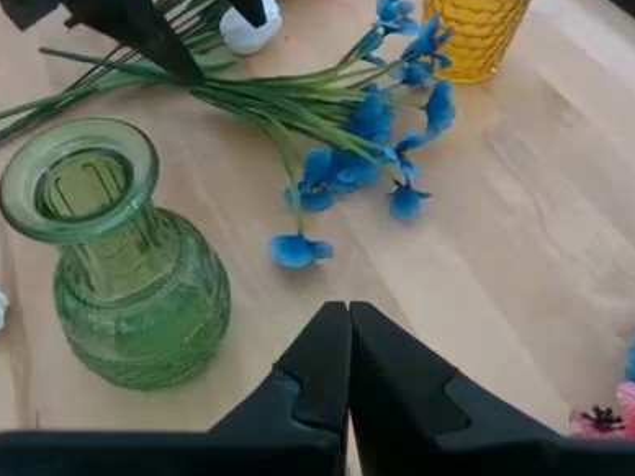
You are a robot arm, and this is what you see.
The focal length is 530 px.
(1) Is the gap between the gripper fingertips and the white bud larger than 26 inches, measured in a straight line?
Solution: no
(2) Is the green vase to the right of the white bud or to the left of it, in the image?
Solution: left
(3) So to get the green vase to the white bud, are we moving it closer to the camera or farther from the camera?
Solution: farther
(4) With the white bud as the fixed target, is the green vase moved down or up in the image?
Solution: up
